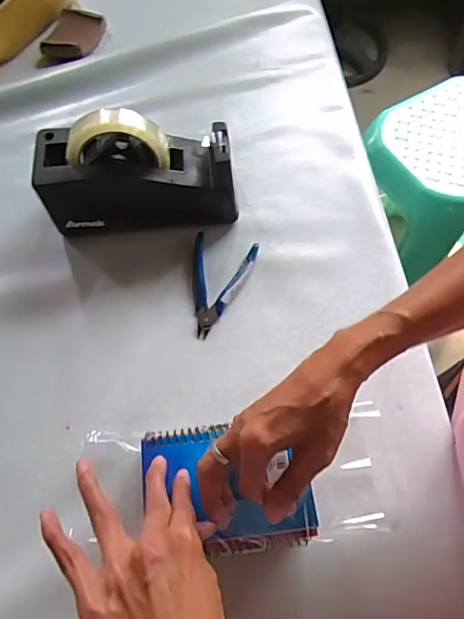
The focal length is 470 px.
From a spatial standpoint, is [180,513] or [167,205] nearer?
[180,513]

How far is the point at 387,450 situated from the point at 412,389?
0.065 metres

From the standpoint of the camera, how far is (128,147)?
1.551ft

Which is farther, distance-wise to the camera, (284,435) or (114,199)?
(114,199)

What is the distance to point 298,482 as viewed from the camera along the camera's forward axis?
12.47 inches

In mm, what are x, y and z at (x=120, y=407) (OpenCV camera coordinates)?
(-108, 95, 457)

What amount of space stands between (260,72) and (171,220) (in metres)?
0.284

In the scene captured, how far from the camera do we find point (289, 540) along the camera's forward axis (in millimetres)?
358

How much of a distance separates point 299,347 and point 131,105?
0.410 meters

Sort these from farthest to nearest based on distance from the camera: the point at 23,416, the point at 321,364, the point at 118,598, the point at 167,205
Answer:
the point at 167,205
the point at 23,416
the point at 321,364
the point at 118,598

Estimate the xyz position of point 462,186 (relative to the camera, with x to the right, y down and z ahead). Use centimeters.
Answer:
(42.0, -22.3, 86.3)

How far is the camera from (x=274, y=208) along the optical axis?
0.553 metres

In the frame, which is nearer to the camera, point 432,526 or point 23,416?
point 432,526

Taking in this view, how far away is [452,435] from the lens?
439 millimetres

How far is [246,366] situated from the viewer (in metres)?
0.475

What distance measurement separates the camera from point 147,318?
0.493 metres

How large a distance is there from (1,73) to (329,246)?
52.8 cm

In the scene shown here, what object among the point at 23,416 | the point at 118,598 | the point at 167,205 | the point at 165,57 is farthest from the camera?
the point at 165,57

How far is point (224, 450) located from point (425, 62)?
200.5cm

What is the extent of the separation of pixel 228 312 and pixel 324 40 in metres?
0.440

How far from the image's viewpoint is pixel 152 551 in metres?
0.277

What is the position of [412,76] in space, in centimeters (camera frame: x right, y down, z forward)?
(71.4, -91.8, 187.0)

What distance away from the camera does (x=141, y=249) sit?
20.79 inches
